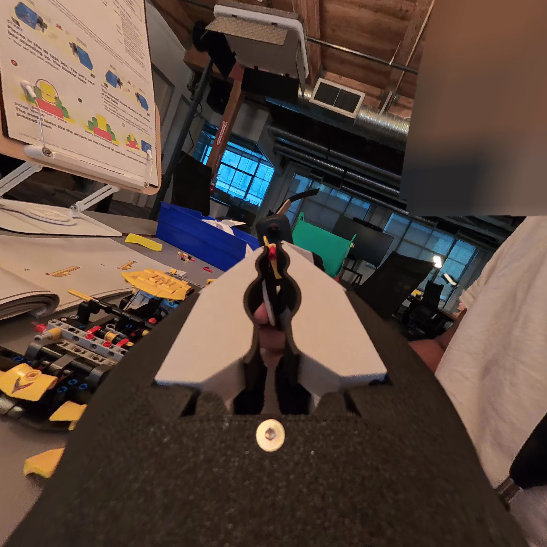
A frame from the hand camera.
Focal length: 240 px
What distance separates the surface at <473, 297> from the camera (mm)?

337 mm.

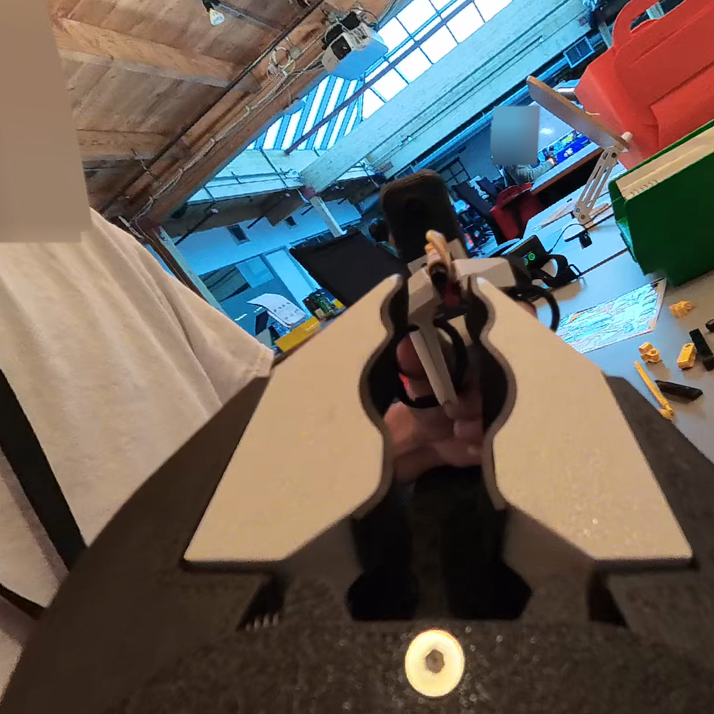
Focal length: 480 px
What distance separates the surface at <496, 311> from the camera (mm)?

111 mm.

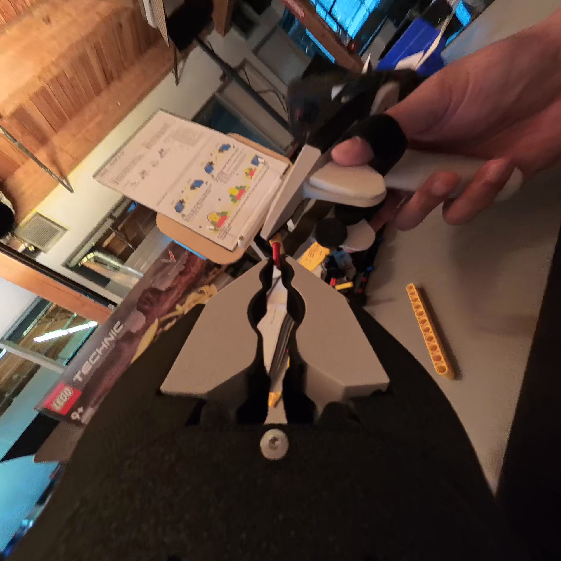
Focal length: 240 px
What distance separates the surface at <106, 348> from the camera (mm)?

448 mm.

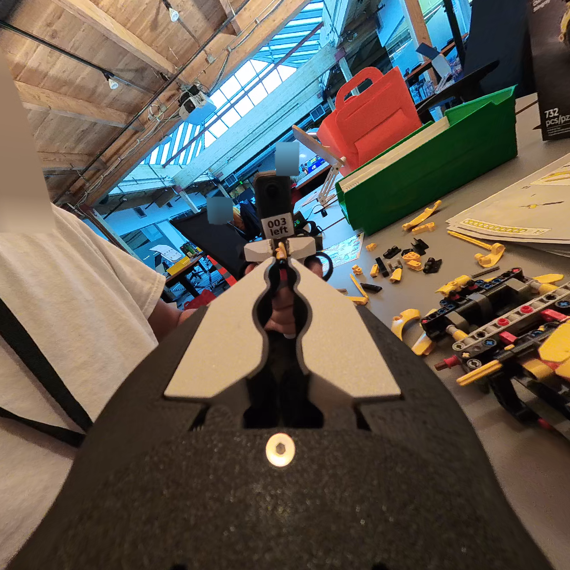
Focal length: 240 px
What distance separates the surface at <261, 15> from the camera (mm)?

3857 mm.

